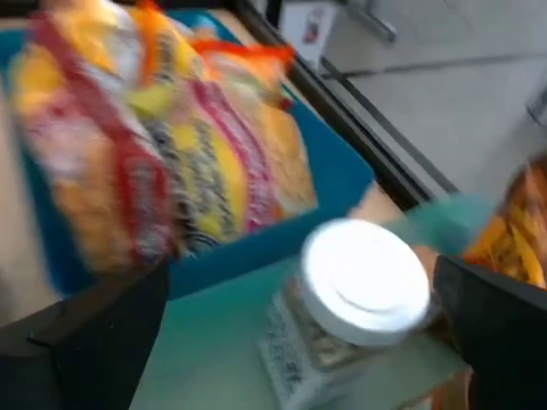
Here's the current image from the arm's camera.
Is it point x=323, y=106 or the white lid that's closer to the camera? white lid
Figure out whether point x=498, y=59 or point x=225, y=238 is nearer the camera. point x=225, y=238
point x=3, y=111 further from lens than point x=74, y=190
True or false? True.
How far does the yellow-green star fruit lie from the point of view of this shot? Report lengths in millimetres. Not found.
